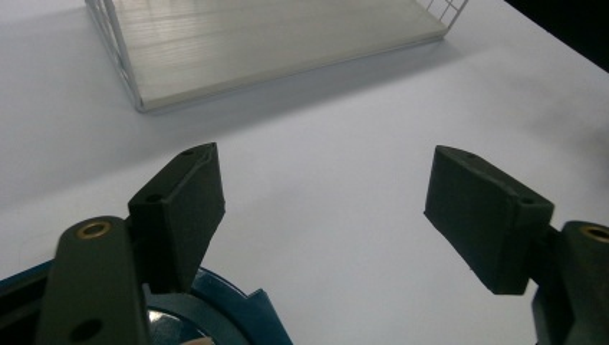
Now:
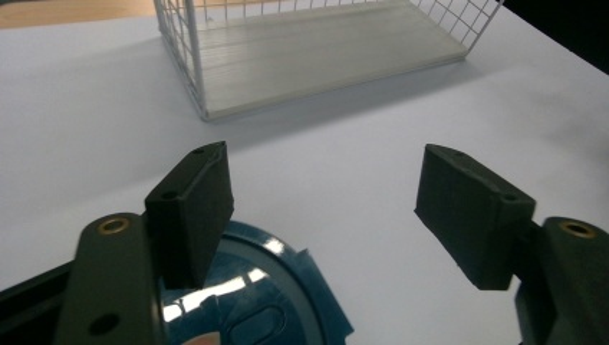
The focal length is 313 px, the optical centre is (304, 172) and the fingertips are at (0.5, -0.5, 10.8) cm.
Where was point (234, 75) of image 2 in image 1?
[178, 55]
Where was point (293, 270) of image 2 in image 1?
[241, 324]
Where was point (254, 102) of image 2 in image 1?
[203, 88]
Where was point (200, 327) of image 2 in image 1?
out of view
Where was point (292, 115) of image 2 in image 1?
[250, 103]
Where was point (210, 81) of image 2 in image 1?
[145, 62]
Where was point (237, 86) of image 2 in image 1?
[181, 69]
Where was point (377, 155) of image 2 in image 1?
[354, 150]
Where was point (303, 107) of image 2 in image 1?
[264, 93]
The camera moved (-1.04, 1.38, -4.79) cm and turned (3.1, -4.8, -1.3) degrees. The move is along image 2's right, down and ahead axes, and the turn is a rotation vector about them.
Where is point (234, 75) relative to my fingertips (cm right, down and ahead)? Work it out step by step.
Same point in image 1: (178, 55)
Lens distortion: small
With the camera's turn undone = (178, 55) rotated by (-3.1, 4.8, 1.3) degrees = (212, 75)
Shift in x = 212 − 234 = -22 px
Pixels from centre = 212 − 304 = -92 px
Depth = (focal length × move right − pixels from centre × move ahead) / shift = (313 × (-1.04) − (-92) × (-4.79)) / (-22) = (-325.52 − 440.68) / (-22) = -766.2 / (-22) = 34.8 cm
Right of the camera = (x − centre x) × depth / focal length = (234 − 304) × 34.8 / 313 = -7.8 cm
Down from the camera = (y − centre y) × depth / focal length = (75 − 172) × 34.8 / 313 = -10.8 cm
Offset = (right, down, depth) − fingertips = (-7.8, -10.8, 34.8) − (0.5, -0.5, 10.8) = (-8.3, -10.3, 24.0) cm
Between the fingers? no
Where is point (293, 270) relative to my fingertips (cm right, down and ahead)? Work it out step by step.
Same point in image 1: (241, 324)
Lens distortion: small
With the camera's turn undone = (241, 324) rotated by (-3.1, 4.8, 1.3) degrees = (263, 342)
Shift in y = 342 − 270 = 72 px
Pixels from centre = 342 − 172 = 170 px
Depth = (focal length × move down − pixels from centre × move ahead) / shift = (313 × 1.38 − 170 × (-4.79)) / 72 = (431.94 − (-814.3)) / 72 = 1246.24 / 72 = 17.3 cm
Right of the camera = (x − centre x) × depth / focal length = (293 − 304) × 17.3 / 313 = -0.6 cm
Down from the camera = (y − centre y) × depth / focal length = (270 − 172) × 17.3 / 313 = 5.4 cm
Offset = (right, down, depth) − fingertips = (-0.6, 5.4, 17.3) − (0.5, -0.5, 10.8) = (-1.1, 5.9, 6.5) cm
Between the fingers? no
